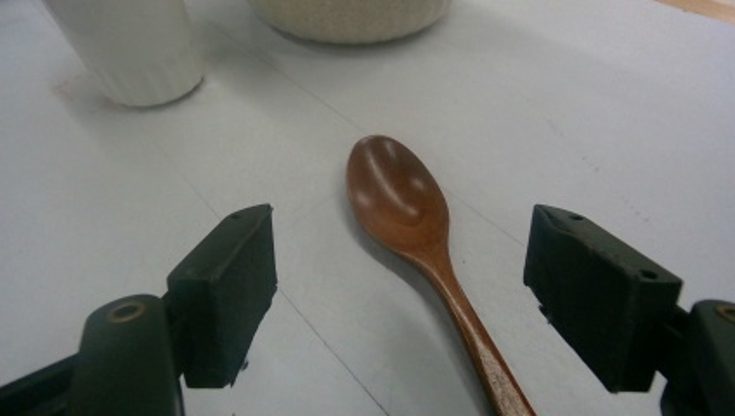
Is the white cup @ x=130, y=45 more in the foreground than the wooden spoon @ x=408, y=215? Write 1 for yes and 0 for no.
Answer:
0
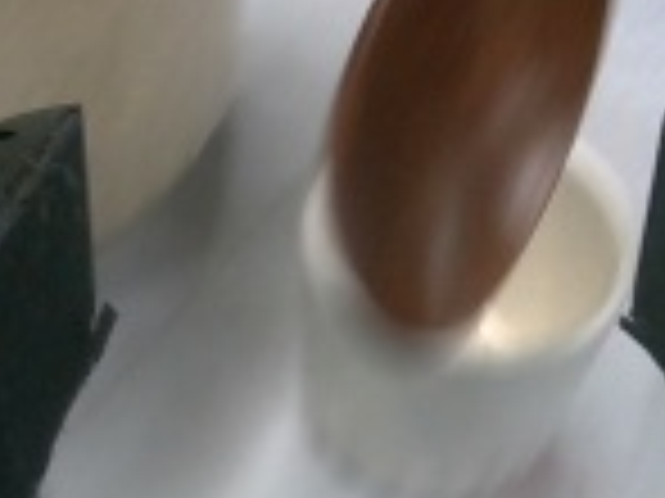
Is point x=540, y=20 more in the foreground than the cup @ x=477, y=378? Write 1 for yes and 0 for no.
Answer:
1
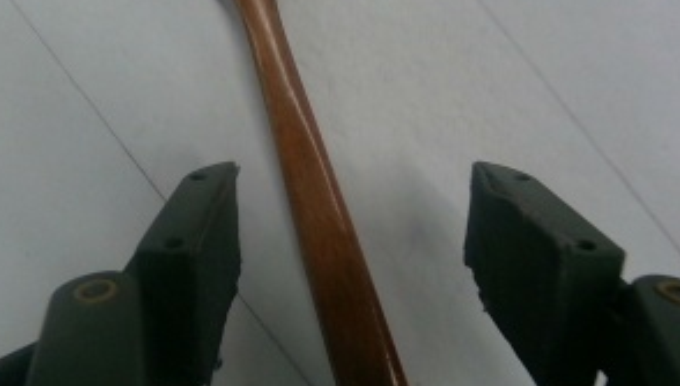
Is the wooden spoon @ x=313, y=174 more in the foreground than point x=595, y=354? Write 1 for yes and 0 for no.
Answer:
0
